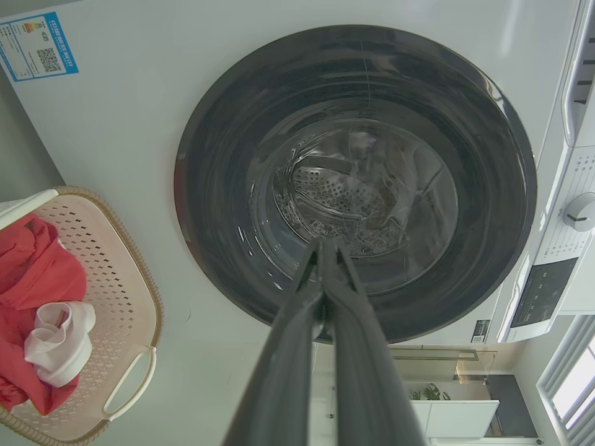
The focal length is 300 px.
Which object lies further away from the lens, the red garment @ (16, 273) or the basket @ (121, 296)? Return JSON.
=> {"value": "basket"}
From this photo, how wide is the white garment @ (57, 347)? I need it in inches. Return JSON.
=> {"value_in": 3.1}
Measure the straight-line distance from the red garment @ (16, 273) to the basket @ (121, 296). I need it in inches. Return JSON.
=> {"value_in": 5.5}
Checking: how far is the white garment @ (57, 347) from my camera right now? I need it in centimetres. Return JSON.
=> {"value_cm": 39.4}
